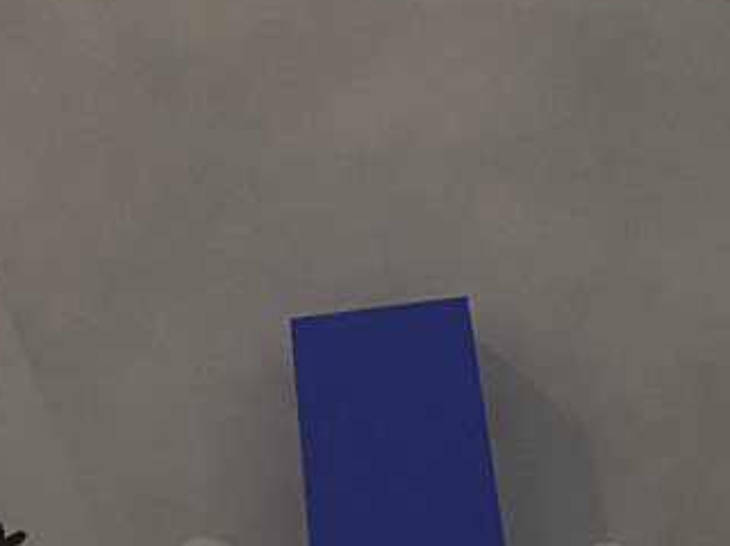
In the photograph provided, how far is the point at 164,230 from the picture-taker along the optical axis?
0.758ft

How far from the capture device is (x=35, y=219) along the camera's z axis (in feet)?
0.76

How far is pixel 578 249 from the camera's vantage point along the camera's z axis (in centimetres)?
22.7

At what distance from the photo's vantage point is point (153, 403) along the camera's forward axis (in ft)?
0.73

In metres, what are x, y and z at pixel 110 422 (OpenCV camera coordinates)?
(-0.060, 0.035, 0.221)

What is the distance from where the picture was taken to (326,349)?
19.2 centimetres

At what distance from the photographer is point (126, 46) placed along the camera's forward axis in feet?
0.80

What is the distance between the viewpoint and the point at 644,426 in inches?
8.53

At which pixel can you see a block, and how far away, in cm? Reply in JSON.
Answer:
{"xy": [405, 524], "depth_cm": 18.3}

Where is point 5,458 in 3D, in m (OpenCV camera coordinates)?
(-0.084, 0.043, 0.221)

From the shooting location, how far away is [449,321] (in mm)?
192
